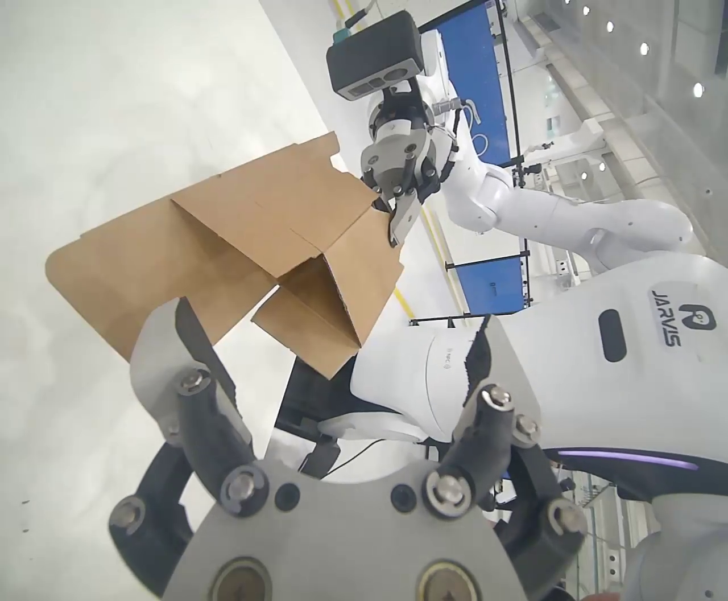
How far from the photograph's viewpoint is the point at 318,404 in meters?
0.878

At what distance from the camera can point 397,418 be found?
547 mm

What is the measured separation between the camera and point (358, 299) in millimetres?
198

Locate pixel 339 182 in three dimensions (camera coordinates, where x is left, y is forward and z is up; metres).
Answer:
(0.006, 0.216, 0.098)

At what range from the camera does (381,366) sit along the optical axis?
0.571m

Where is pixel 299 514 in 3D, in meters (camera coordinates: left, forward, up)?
(0.010, 0.053, -0.041)

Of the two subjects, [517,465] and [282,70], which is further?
[282,70]

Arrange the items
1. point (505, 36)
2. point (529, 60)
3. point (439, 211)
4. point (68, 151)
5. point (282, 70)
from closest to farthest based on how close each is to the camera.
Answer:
point (68, 151), point (282, 70), point (505, 36), point (439, 211), point (529, 60)

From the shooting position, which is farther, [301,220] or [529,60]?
[529,60]

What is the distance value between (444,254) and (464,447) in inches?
172.73

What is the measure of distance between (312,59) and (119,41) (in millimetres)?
1989

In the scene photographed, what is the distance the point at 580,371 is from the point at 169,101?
599 millimetres

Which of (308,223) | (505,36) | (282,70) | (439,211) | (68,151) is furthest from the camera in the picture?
(439,211)

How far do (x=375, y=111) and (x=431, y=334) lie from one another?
1.286ft

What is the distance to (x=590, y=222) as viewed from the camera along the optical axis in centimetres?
40.5

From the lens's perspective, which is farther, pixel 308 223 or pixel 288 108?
pixel 288 108

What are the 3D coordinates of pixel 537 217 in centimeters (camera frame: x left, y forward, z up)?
(-30.7, 43.0, 14.2)

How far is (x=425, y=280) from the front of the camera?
3.317m

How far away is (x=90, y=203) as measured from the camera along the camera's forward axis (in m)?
0.246

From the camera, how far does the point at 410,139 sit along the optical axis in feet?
0.841

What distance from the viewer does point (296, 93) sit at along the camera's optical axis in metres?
0.539

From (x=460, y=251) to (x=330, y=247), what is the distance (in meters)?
4.279

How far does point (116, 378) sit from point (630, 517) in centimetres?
597.0
